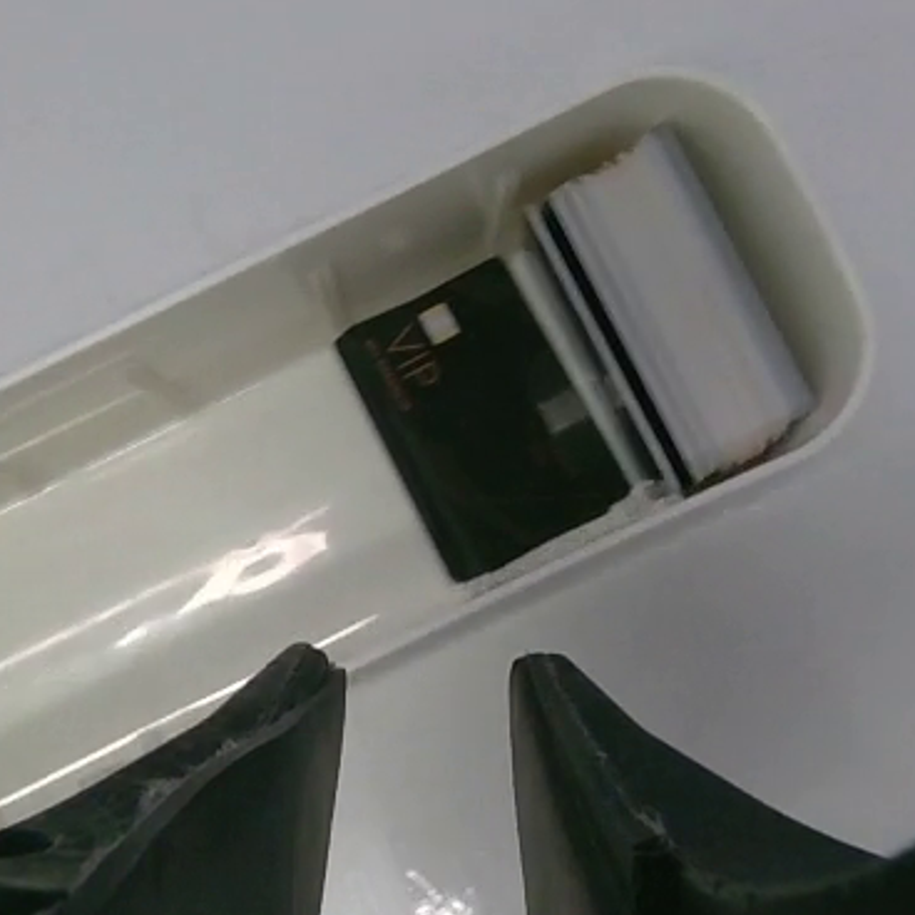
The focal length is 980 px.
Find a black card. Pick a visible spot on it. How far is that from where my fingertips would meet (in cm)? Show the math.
Where the fingertips would meet: at (422, 664), depth ≈ 14.9 cm
Black card: at (498, 448), depth ≈ 30.3 cm
Forward = object depth − fingertip depth = 30.3 − 14.9 = 15.4 cm
Right of the fingertips ≈ 2.1 cm
Down from the fingertips ≈ -4.8 cm
Straight-line distance = √(forward² + right² + down²) = √(15.4² + 2.1² + (-4.8)²) = 16.3 cm
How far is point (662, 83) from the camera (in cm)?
24.0
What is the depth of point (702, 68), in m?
0.314
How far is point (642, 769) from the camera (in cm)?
9.1
